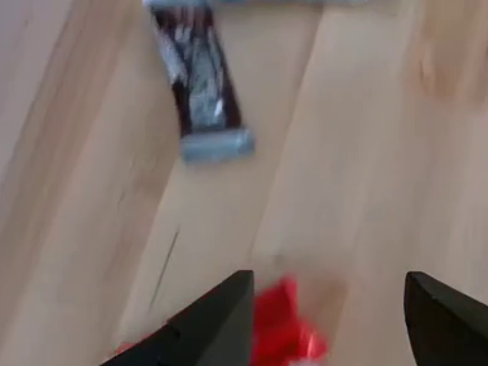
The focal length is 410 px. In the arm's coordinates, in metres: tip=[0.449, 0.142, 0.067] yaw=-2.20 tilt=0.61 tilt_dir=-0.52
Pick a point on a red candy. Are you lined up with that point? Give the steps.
Red candy: pixel (274, 343)
Spot straight below the gripper: (337, 308)
Offset right in the picture ≈ -0.024 m
Offset up in the picture ≈ -0.015 m
Picture right, in the arm's axes = (cos(yaw), sin(yaw)) = (cos(-2.20), sin(-2.20)) = (-0.589, -0.808)
Picture up, in the arm's axes = (-sin(yaw), cos(yaw)) = (0.808, -0.589)
Move = offset right × picture right + offset up × picture up = -0.024 × (-0.589, -0.808) + (-0.015) × (0.808, -0.589) = (0.002, 0.028) m
Goal = tip + move = (0.449, 0.142) + (0.002, 0.028) = (0.451, 0.170) m
Distance to move = √(0.002² + 0.028²) = 0.028 m
Lined up (within 0.02 m)? 0.028 ≥ 0.02, so no
